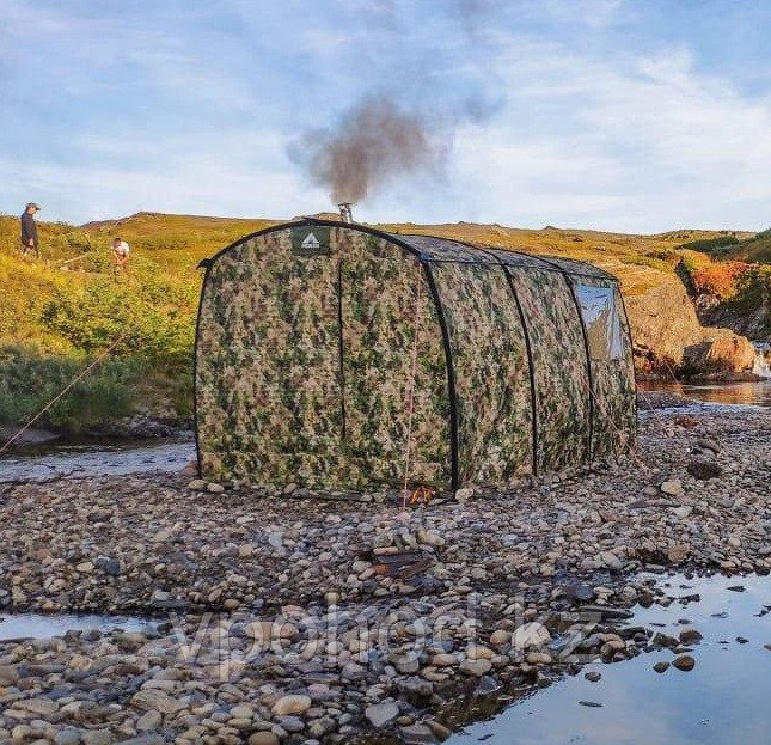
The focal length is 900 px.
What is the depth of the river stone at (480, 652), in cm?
767.2
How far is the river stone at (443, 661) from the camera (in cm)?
748.0
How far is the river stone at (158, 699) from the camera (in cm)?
666.0
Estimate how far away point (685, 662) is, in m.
7.637
